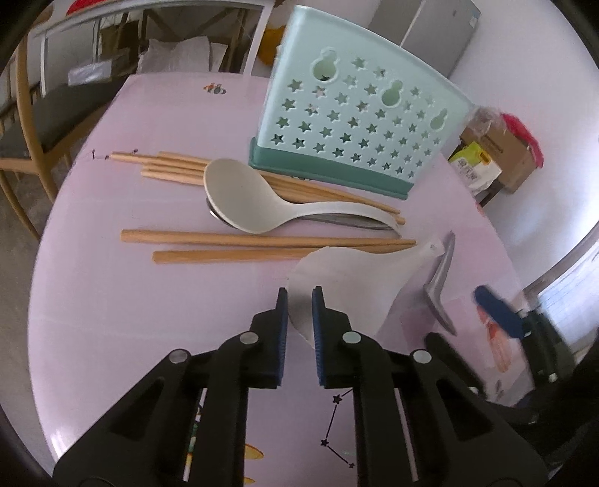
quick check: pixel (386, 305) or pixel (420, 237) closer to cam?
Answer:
pixel (386, 305)
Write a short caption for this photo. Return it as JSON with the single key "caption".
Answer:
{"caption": "A robot gripper over a pale pink table with utensils and a mint basket"}
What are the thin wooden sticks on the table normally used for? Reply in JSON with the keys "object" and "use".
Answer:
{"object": "chopsticks", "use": "picking up and eating food"}
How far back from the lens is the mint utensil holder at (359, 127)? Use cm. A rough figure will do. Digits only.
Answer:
17
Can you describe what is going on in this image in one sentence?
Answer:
A black gripper reaches over a light pink table where wooden chopsticks, a pale spoon, a white paddle and a mint green perforated basket are laid out.
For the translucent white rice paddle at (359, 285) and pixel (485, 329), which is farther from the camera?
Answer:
pixel (485, 329)
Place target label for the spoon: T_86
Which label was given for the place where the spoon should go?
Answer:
The spoon should go to the place labelled T_86.
